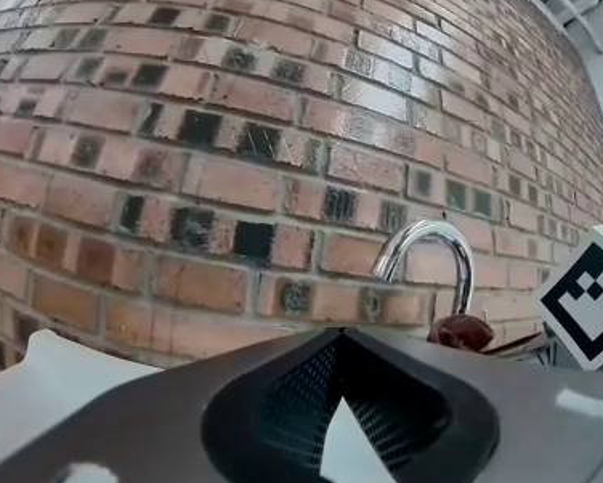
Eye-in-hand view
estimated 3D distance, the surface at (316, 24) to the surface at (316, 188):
28.7 cm
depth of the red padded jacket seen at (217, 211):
no red padded jacket in this image
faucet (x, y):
(465, 273)
